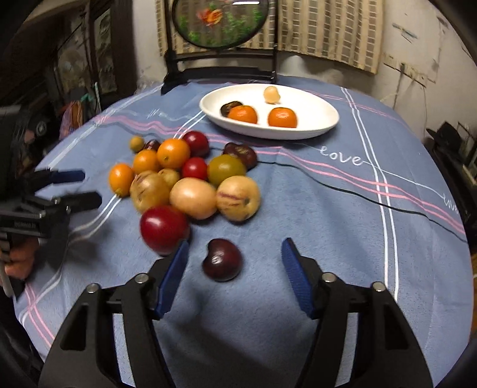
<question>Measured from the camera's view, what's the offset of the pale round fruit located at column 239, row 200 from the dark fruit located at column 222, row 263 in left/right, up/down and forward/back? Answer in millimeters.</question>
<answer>right by 12 mm, up by 44 mm and forward by 27 mm</answer>
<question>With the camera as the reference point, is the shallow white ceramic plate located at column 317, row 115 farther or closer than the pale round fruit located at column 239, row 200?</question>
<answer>farther</answer>
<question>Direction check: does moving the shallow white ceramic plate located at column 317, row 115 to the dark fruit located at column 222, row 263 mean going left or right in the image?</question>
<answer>left</answer>
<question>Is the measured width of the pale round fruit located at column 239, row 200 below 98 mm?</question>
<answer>yes</answer>
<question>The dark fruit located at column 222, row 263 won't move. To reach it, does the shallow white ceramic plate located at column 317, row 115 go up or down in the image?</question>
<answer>down</answer>
